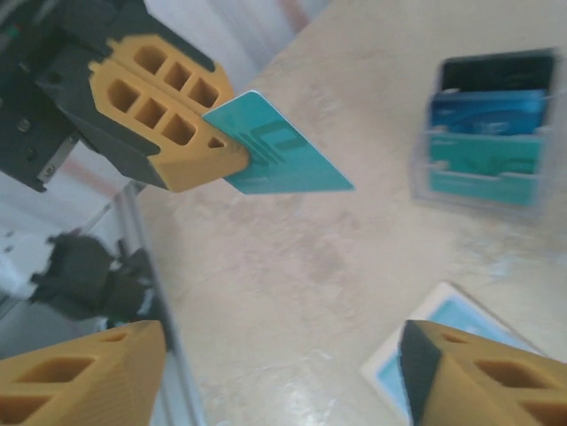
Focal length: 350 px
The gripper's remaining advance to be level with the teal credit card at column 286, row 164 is 0.067 m.
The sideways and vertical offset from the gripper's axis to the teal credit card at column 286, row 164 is 0.001 m right and 0.025 m up.
